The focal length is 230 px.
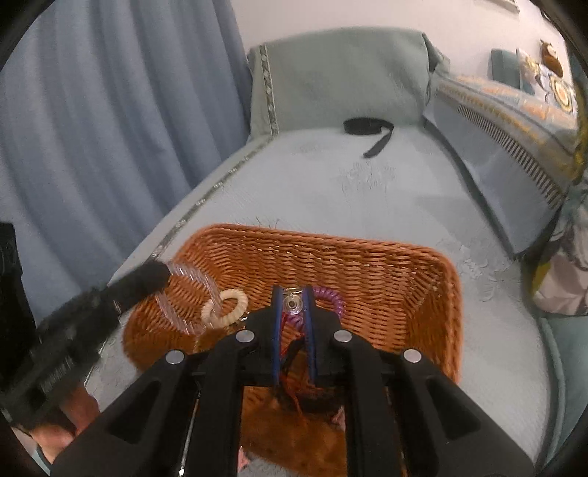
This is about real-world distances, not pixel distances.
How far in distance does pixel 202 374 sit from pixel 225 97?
1.059 metres

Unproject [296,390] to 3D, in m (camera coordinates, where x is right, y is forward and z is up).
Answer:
(0.003, 0.145, -0.117)

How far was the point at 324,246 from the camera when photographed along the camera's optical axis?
0.219 meters

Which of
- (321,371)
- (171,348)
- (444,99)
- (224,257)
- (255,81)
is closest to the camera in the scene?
(321,371)

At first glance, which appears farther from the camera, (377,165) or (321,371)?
(377,165)

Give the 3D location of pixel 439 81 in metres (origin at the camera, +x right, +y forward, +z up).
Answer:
(0.549, 0.554, 0.585)

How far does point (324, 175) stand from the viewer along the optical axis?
478 mm

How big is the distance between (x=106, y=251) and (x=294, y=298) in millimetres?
562

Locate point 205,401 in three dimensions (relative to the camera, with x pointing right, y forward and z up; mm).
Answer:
(-24, 47, -45)

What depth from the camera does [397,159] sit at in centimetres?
49.0

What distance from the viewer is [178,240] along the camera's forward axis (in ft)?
1.316

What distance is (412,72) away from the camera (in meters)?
0.612

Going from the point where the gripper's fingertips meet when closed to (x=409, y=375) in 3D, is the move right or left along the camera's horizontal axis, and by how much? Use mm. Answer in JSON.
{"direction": "right", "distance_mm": 37}

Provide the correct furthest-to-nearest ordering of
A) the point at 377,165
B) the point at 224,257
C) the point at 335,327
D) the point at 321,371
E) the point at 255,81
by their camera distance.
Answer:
the point at 255,81
the point at 377,165
the point at 224,257
the point at 335,327
the point at 321,371

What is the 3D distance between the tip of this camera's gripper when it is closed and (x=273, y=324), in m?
0.044

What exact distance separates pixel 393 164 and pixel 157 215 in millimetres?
657

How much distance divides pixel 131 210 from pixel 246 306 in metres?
0.527

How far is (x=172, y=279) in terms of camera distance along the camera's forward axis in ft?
0.765

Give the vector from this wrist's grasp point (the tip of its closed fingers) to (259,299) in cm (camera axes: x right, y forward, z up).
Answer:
(-3.7, 11.2, -3.1)

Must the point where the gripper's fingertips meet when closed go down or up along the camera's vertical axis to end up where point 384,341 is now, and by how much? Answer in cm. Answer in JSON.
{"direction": "down", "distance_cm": 5.8}

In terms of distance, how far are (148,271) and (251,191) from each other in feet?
1.304

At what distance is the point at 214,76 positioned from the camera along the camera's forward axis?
2.444 ft

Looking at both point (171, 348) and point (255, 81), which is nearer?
point (171, 348)

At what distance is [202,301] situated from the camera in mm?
256

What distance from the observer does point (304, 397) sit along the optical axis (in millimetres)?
141

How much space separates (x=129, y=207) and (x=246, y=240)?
48.8 cm

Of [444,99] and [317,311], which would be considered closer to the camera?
[317,311]
